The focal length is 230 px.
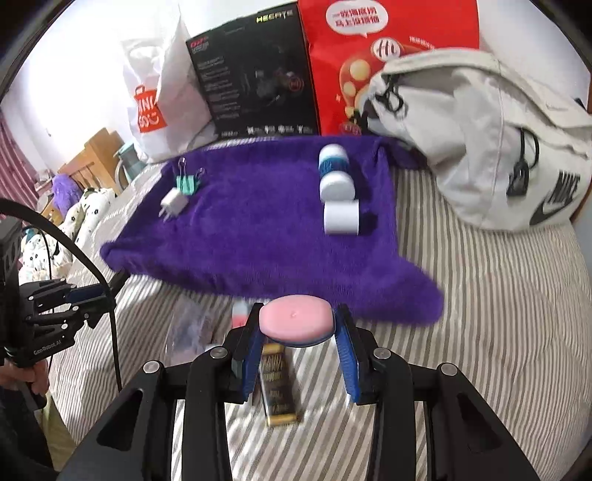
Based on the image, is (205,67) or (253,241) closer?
(253,241)

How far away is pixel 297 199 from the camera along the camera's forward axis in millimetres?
255

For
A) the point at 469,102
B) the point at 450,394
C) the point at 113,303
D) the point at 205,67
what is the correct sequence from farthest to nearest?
the point at 205,67 > the point at 113,303 > the point at 469,102 > the point at 450,394

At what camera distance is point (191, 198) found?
0.980 feet

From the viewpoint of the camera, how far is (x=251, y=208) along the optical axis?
26.1 centimetres

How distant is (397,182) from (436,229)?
3.22 inches

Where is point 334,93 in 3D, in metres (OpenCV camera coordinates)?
(0.047, -0.218, 0.255)

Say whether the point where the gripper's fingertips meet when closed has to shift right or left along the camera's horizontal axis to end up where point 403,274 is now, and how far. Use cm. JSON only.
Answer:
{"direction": "right", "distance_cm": 6.9}

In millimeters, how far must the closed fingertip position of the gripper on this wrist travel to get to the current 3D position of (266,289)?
55

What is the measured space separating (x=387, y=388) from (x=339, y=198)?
0.193 meters

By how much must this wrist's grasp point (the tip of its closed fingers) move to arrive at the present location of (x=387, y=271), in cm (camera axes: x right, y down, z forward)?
(5.8, -2.3, 1.9)

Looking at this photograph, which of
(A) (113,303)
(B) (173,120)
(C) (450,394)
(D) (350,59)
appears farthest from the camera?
(B) (173,120)

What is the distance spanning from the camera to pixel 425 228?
0.687ft

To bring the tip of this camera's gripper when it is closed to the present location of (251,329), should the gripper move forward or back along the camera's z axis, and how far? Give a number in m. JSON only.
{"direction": "back", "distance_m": 0.038}

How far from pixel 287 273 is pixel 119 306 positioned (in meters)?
0.234

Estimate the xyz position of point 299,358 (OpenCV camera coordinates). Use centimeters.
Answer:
(-0.1, 8.1, 16.1)

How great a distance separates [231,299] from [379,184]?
0.186 m

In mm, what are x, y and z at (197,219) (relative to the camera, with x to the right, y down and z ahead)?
(-132, -41, 268)

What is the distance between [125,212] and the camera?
34.4cm

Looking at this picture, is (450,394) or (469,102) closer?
(450,394)

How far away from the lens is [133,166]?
0.466m

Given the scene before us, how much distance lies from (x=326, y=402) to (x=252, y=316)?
0.095 metres

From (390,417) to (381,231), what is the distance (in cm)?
15.8

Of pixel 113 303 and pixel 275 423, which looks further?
pixel 113 303

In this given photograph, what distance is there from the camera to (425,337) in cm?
15.1

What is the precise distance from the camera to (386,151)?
247 mm

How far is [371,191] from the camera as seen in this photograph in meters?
0.243
